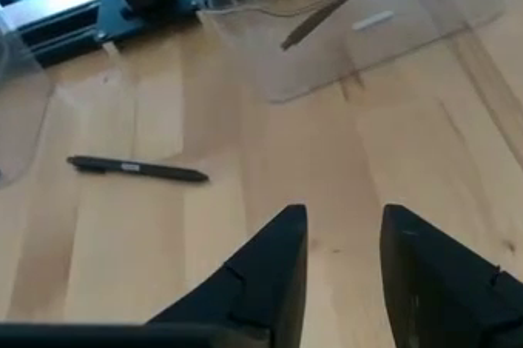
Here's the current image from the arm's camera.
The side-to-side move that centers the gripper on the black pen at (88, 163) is 8 inches to the left.
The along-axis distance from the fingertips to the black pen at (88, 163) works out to 12 inches.
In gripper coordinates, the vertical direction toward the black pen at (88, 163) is down.
